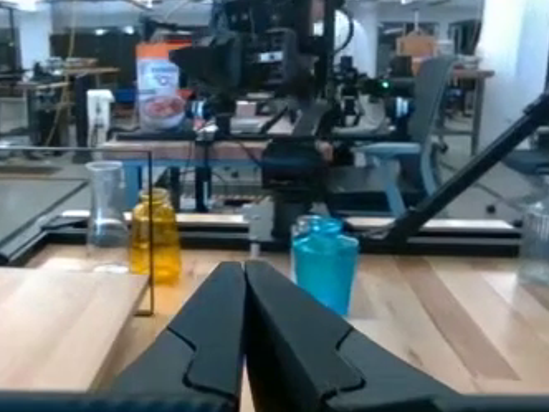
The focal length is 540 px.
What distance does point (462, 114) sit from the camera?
5564 mm

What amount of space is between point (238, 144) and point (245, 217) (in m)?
0.938

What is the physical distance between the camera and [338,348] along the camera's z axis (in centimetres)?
7.1

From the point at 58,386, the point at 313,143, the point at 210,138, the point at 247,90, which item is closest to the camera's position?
the point at 58,386

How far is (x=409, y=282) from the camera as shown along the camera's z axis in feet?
2.270

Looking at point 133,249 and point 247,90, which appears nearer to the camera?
point 247,90

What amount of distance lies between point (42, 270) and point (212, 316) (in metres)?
0.538

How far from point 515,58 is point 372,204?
340.9 centimetres

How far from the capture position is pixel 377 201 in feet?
7.221

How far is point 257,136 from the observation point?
1864 millimetres

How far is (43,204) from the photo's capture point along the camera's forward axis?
3.786 m

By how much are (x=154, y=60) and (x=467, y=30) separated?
3.921 metres

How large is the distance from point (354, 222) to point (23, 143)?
4.404 m

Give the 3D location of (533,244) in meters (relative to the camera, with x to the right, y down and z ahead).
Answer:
(0.313, 0.046, 0.707)

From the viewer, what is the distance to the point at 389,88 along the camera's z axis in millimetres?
1769

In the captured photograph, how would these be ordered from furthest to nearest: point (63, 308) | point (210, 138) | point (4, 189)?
point (4, 189), point (210, 138), point (63, 308)

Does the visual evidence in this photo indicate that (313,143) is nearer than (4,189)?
Yes

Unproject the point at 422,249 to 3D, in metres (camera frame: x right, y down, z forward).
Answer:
(0.204, 0.060, 0.790)

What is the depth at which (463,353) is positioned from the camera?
1.741 feet

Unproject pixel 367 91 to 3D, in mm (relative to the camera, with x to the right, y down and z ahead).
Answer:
(313, -392, 1890)

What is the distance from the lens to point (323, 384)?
6.3cm

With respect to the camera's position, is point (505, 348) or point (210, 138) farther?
point (210, 138)

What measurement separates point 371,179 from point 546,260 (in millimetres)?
1547
